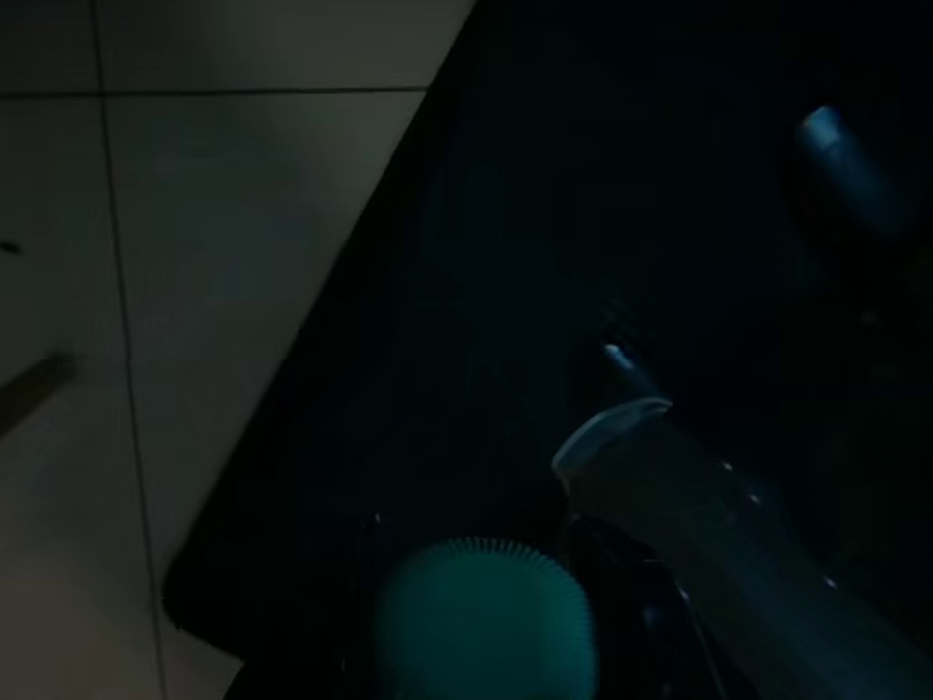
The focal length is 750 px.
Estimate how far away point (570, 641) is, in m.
0.085
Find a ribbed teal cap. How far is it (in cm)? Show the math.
Position in the image: (484, 637)
Endpoints: (377, 667), (594, 667)
Apparent size = 594 - 377 = 217 px
Actual size: about 2.4 cm
Distance = focal length * actual size / apparent size = 750 * 2.4 / 217 = 8.3 cm
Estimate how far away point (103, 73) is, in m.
0.584
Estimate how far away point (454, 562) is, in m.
0.091
